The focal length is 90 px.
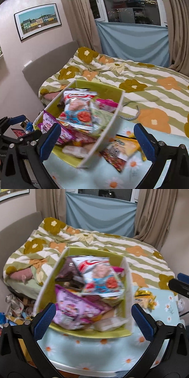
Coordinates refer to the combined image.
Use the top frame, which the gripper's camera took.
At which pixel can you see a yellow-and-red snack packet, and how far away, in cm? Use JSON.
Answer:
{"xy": [119, 151], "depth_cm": 21.3}

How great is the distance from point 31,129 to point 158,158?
111.8 cm

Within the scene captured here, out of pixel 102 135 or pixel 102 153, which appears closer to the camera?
pixel 102 135

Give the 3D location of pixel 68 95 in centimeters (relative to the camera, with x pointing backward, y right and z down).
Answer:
(-28.2, -8.5, 0.4)

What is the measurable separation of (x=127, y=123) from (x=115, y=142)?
12.9 cm

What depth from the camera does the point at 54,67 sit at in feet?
3.852

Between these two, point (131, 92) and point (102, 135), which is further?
point (131, 92)

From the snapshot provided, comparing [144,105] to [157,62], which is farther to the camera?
[157,62]

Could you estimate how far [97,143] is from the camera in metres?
0.200

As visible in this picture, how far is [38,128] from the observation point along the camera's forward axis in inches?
11.08

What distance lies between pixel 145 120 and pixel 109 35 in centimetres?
137.2

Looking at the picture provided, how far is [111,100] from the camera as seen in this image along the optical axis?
350 millimetres

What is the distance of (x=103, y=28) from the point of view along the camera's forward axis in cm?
118.5

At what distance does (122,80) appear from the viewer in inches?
33.27

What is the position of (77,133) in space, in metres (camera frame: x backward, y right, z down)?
(-0.271, -0.054, 0.126)

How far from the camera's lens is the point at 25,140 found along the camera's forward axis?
0.318 feet

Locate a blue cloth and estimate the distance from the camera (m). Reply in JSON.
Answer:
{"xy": [133, 42], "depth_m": 1.121}

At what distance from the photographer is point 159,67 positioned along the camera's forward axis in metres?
0.865

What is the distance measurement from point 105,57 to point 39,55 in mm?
949
